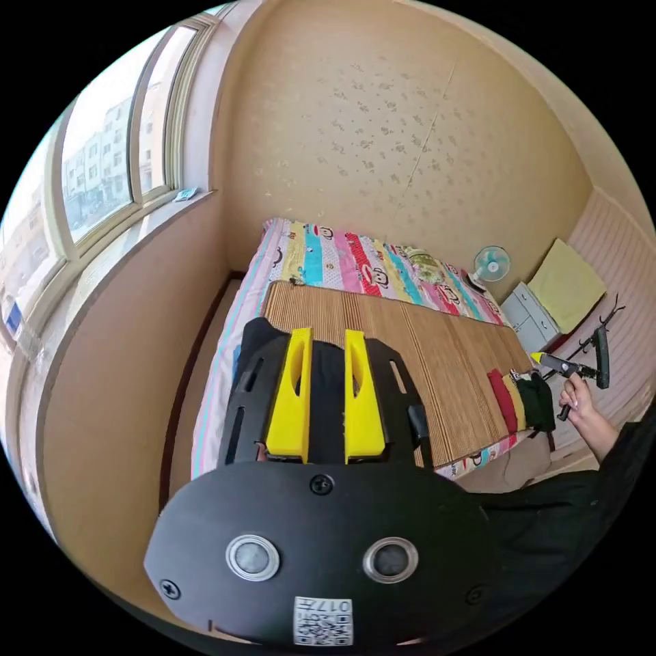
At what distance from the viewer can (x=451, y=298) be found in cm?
135.2

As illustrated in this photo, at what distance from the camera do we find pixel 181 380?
3.470 feet

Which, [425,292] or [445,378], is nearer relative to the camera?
[445,378]

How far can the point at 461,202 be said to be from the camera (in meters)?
1.254

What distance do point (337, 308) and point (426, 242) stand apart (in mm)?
1354

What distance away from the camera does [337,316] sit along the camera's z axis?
909 millimetres

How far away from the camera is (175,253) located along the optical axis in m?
0.784

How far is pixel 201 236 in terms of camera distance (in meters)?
1.028

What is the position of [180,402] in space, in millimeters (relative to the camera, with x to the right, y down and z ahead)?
(-1063, 465, 1041)

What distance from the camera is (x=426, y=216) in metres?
1.407

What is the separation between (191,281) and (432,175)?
1.990 m

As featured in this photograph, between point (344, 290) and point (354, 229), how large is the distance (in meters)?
0.832

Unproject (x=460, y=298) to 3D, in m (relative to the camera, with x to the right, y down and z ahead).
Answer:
(1.072, -0.307, 1.396)

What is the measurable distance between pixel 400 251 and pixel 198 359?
1932 millimetres

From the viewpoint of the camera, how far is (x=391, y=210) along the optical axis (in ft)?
4.547

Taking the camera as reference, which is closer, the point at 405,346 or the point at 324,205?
the point at 405,346

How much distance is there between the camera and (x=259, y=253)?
107.6cm

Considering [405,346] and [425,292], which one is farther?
[425,292]

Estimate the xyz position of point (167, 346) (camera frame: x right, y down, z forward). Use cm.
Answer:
(-96.3, 6.2, 86.6)

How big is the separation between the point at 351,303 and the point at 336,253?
0.497m

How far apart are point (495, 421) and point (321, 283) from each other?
1.203 metres
